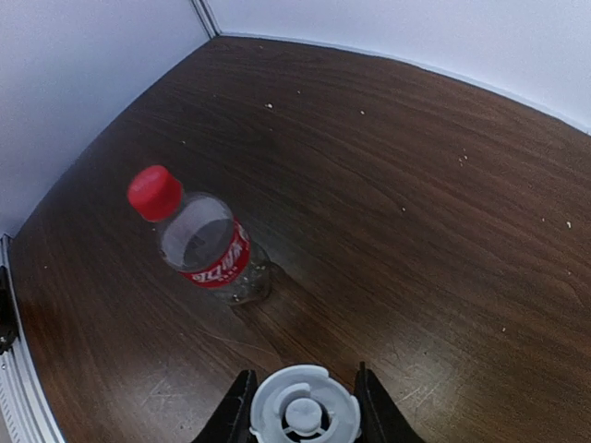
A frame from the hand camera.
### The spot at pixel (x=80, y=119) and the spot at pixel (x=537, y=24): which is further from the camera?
spot at pixel (x=80, y=119)

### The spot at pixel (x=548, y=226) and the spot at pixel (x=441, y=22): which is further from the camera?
spot at pixel (x=441, y=22)

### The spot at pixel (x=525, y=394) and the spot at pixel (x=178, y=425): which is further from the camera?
spot at pixel (x=178, y=425)

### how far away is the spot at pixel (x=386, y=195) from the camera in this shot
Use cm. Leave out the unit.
31.1

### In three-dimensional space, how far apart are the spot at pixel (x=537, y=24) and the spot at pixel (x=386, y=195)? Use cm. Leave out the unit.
29.8

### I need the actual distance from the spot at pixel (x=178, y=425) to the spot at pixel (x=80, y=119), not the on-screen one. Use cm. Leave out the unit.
64.3

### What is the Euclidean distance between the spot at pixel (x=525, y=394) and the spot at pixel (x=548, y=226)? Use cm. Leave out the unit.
16.3

